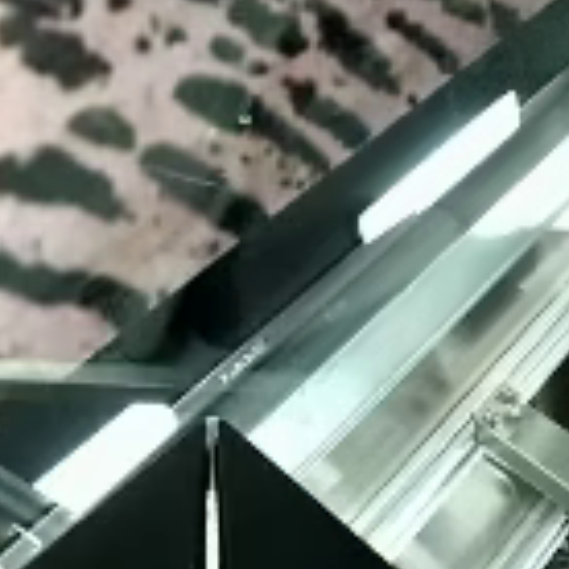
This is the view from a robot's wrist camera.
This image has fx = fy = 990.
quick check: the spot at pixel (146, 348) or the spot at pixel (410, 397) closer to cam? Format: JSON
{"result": "spot at pixel (146, 348)"}

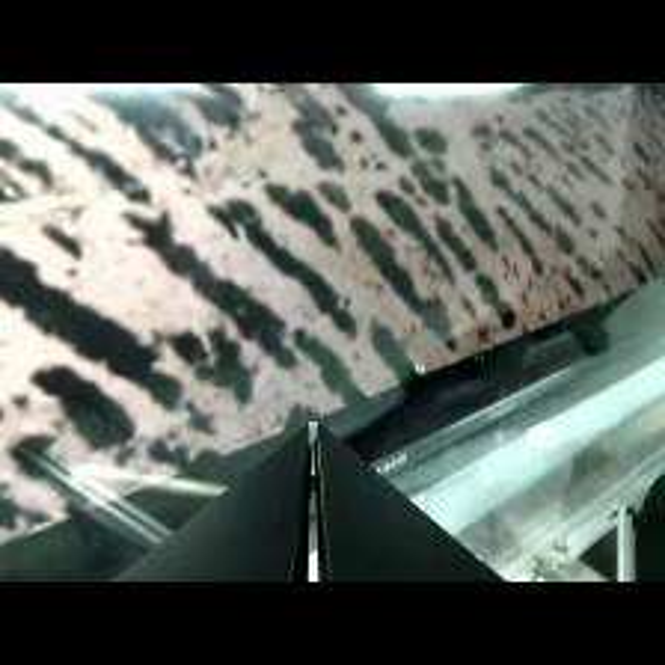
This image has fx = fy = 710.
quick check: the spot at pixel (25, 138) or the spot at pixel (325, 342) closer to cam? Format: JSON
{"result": "spot at pixel (25, 138)"}

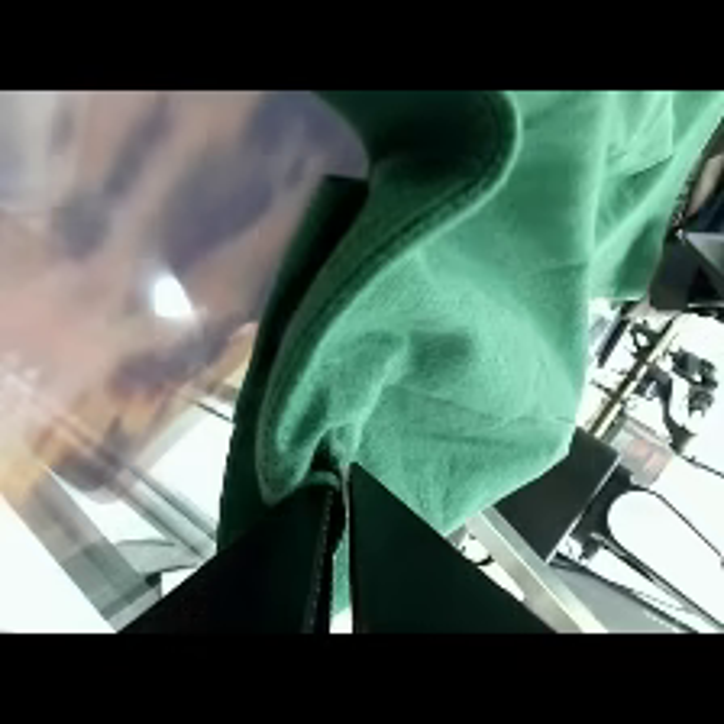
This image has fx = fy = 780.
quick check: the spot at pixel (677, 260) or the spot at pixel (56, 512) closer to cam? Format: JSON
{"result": "spot at pixel (56, 512)"}

